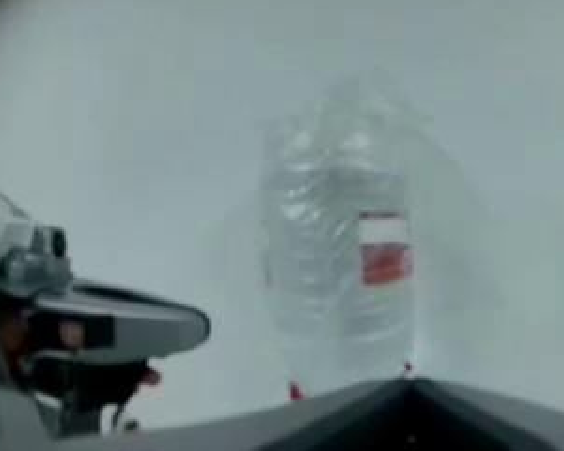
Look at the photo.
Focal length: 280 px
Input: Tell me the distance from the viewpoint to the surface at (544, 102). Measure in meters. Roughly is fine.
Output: 0.46 meters
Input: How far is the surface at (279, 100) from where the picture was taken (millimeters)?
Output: 681 millimeters
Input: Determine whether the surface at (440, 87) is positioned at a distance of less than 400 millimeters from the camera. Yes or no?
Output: no
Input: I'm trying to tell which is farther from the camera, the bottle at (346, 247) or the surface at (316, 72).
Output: the surface at (316, 72)
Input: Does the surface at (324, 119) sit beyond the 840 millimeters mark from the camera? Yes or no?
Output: no
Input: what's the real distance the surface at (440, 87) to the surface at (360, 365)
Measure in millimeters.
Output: 619 millimeters
